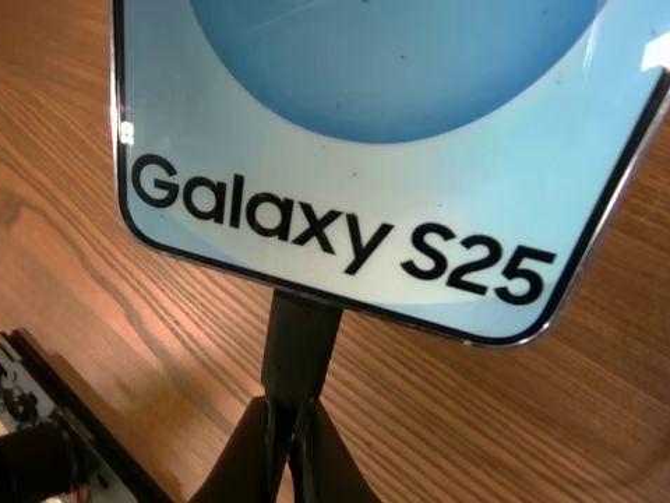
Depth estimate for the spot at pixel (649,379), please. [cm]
About 24.3 centimeters
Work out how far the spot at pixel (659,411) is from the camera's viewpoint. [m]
About 0.242 meters
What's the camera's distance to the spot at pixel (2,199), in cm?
About 45.8 centimeters
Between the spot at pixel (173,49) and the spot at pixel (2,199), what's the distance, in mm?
About 527 millimeters
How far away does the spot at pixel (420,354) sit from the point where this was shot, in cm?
About 28.6 centimeters
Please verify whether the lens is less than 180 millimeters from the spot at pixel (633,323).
No
